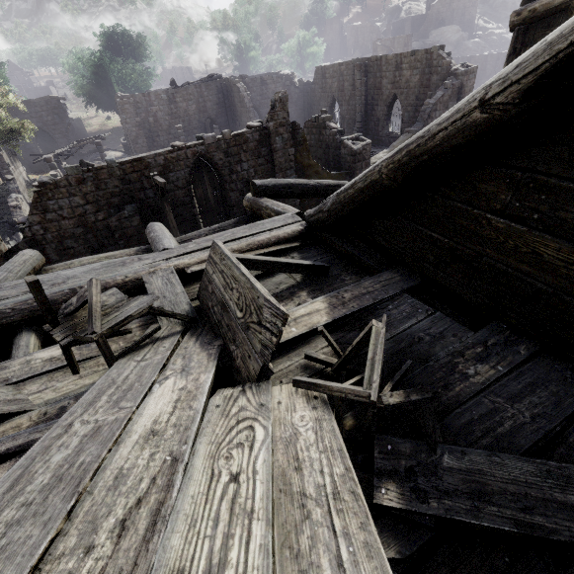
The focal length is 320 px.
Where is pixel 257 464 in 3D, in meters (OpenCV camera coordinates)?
(-0.13, 0.78, 1.37)

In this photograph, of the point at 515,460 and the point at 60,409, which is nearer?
the point at 515,460

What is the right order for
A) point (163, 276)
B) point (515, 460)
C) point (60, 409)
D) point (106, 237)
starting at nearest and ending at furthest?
point (515, 460) → point (60, 409) → point (163, 276) → point (106, 237)

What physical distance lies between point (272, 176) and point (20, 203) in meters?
16.2

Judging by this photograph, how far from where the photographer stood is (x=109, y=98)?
131 ft

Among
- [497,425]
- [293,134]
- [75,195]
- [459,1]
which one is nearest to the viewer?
[497,425]

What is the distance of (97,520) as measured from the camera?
1.11 metres

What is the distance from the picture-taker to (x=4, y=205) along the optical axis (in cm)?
2269

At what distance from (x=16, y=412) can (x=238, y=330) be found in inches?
79.2

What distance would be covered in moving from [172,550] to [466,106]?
288 centimetres

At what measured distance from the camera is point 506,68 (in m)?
1.96

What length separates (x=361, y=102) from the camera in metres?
29.8

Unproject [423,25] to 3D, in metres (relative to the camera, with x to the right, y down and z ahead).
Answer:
(34.36, -65.71, 80.22)

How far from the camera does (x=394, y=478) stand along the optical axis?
1.62 meters

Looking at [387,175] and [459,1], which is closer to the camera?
[387,175]

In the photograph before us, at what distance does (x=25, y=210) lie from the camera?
67.5 feet

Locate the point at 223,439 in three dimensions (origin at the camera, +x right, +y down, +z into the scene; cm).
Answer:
(-31, 74, 153)

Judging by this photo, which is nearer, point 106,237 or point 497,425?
point 497,425

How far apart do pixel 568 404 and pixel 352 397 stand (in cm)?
146

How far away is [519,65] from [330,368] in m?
2.29

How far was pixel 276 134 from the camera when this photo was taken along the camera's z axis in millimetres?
16653

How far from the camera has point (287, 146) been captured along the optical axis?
17234 mm

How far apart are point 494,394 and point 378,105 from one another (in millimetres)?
32413
